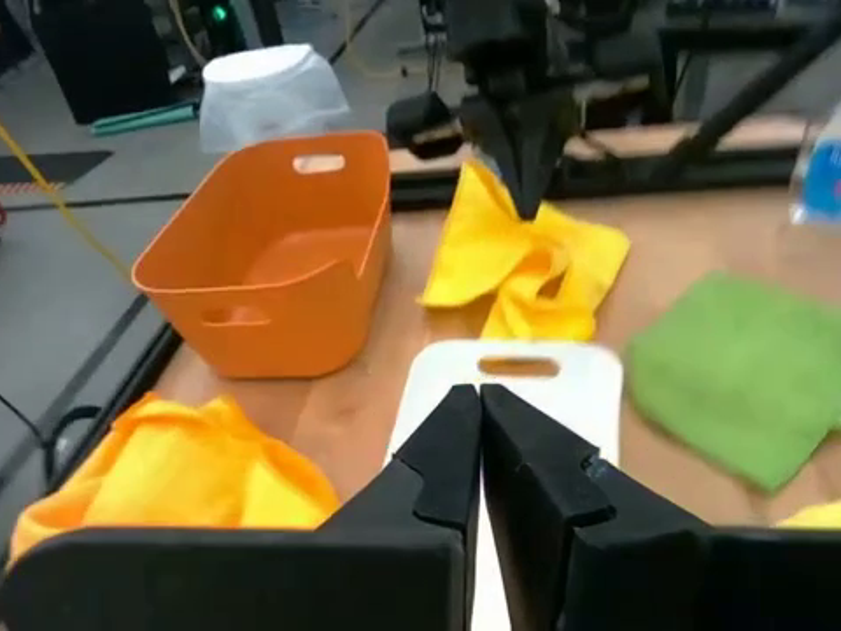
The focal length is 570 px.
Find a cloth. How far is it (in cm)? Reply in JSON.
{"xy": [542, 262], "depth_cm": 48.6}
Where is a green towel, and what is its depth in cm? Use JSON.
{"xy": [761, 368], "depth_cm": 41.3}
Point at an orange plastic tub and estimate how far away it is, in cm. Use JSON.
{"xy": [258, 270], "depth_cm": 64.0}
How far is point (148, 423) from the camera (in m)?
0.44
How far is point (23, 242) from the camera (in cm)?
280.0
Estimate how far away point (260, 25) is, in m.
3.92
